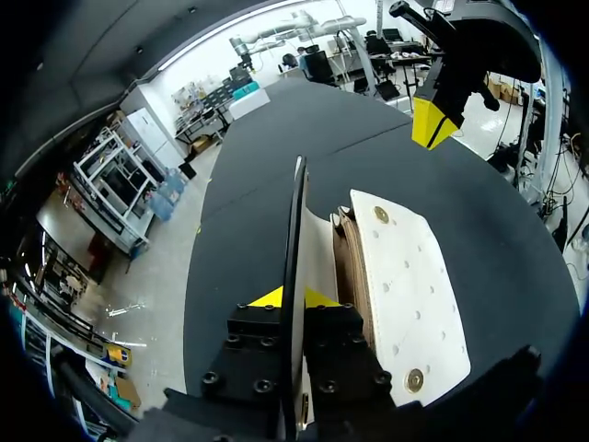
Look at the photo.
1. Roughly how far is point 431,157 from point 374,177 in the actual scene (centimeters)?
Roughly 14.1 cm
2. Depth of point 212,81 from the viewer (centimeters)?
Roughly 392.9 cm
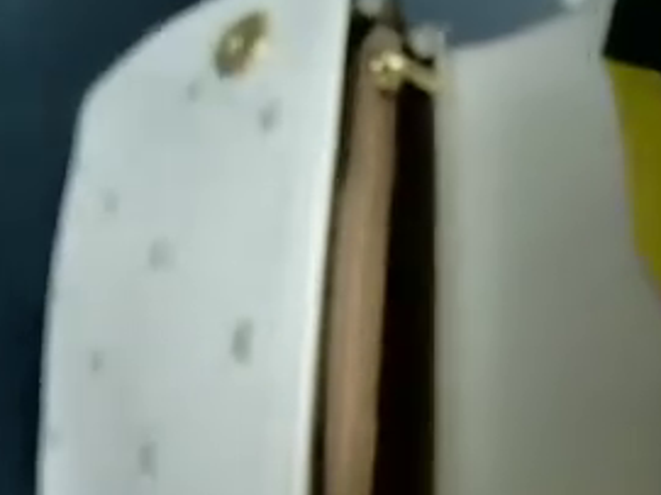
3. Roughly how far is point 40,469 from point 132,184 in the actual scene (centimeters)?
Roughly 12.4 cm
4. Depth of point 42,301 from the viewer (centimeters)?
Roughly 19.2 cm
